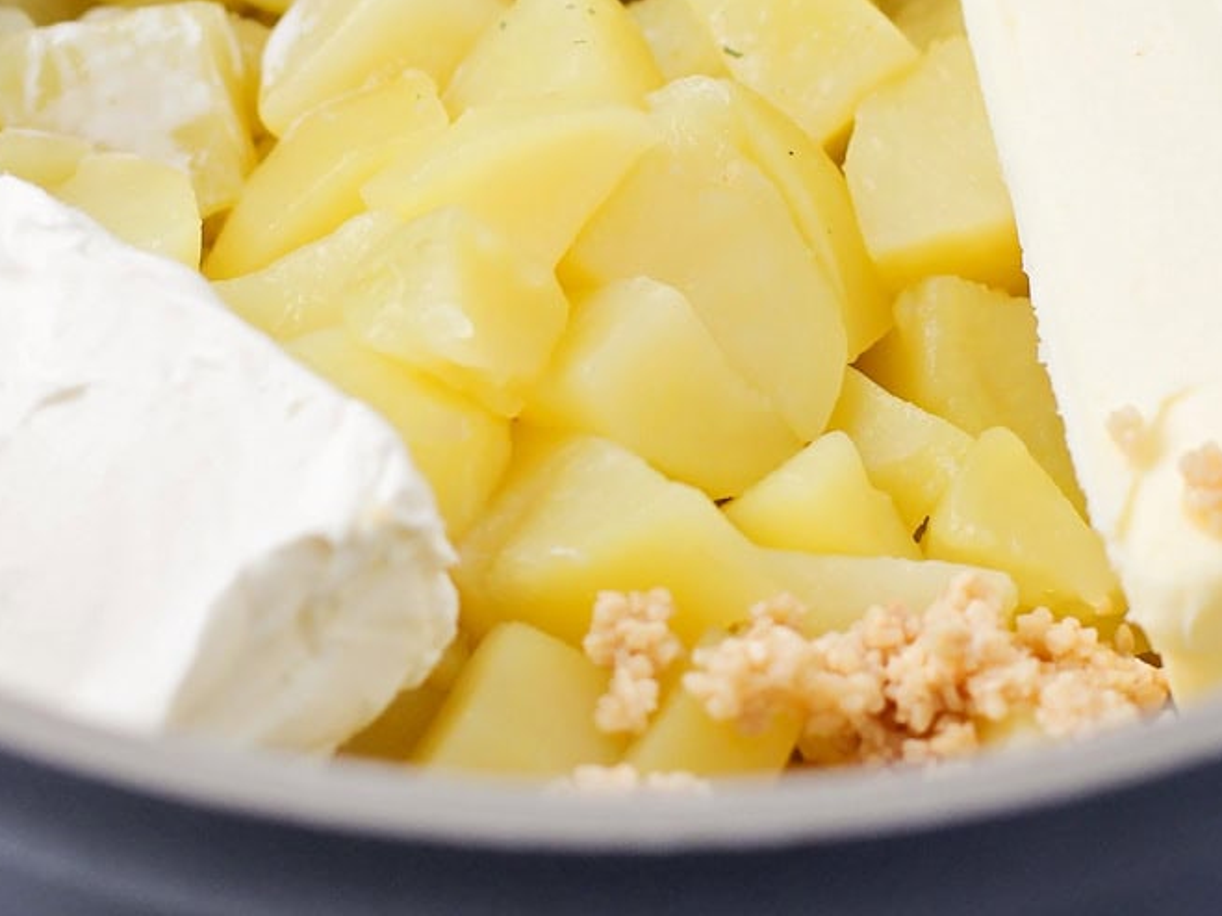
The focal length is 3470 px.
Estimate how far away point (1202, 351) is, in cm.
40.1
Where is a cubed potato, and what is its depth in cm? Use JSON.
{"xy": [724, 260], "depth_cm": 42.6}
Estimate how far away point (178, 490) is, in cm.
37.0
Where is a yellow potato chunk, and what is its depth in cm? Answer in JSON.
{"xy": [128, 89], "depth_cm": 45.3}
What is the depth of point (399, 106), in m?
0.443
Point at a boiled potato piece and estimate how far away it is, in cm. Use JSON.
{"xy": [657, 390], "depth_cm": 41.0}
